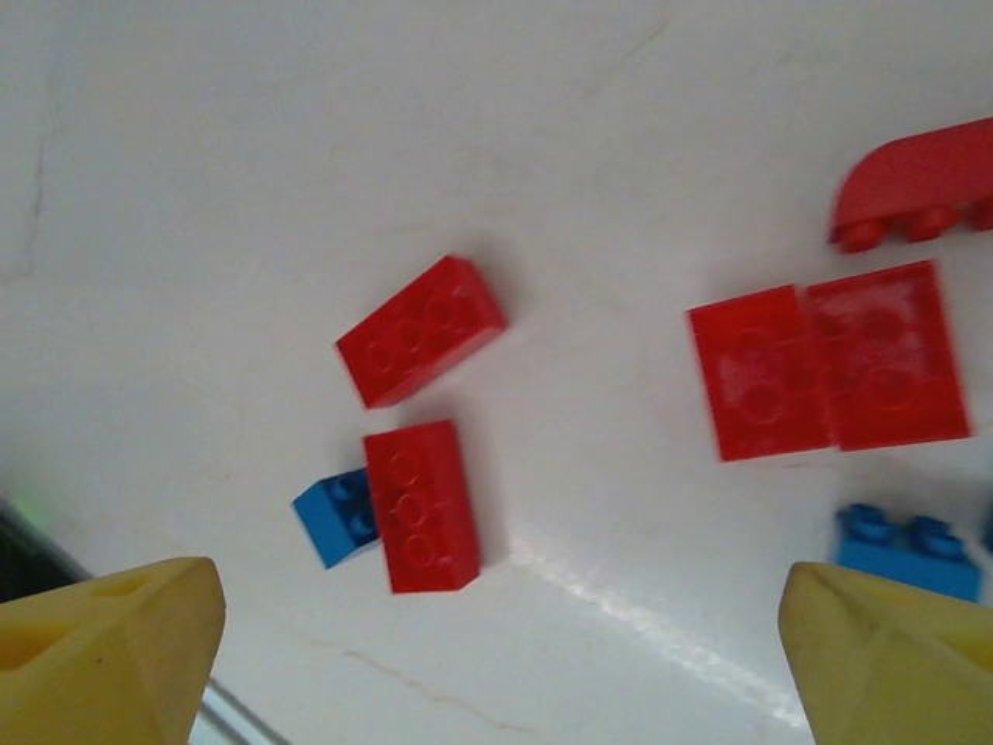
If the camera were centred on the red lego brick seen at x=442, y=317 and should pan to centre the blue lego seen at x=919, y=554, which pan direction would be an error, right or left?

left

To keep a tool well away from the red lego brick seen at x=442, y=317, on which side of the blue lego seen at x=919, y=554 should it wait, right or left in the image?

right

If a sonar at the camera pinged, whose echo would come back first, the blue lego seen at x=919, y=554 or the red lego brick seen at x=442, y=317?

the blue lego

